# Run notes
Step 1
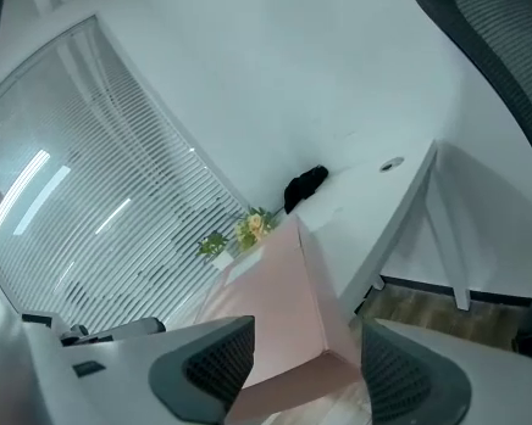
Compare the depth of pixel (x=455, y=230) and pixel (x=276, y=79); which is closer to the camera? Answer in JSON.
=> {"answer": "pixel (x=455, y=230)"}
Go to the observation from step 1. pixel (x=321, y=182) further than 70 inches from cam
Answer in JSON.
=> {"answer": false}
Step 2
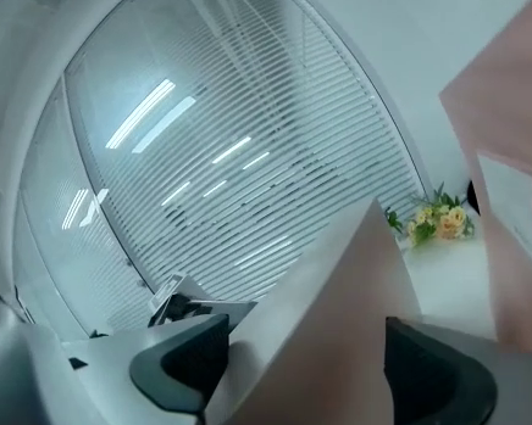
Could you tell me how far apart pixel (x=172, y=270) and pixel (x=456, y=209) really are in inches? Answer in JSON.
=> {"answer_in": 36.3}
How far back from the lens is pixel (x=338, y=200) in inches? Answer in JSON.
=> {"answer_in": 20.8}
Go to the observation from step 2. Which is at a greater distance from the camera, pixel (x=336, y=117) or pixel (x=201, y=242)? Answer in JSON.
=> {"answer": "pixel (x=201, y=242)"}
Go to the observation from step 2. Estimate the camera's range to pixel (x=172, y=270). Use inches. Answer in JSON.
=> {"answer_in": 27.2}
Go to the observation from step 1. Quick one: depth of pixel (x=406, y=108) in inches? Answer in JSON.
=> {"answer_in": 13.3}
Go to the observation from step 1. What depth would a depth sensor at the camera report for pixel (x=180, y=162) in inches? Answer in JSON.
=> {"answer_in": 29.9}
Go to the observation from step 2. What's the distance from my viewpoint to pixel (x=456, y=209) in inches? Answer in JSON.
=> {"answer_in": 11.0}
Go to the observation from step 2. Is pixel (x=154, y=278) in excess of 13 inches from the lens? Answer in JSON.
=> {"answer": true}
